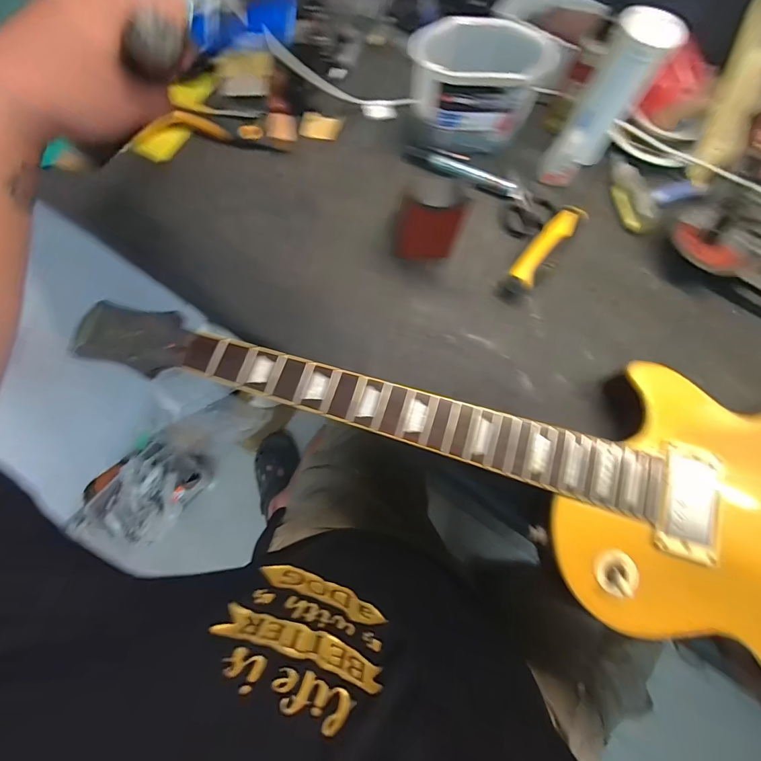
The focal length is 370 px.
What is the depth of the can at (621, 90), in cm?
40.9
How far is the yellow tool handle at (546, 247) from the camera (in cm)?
42.3
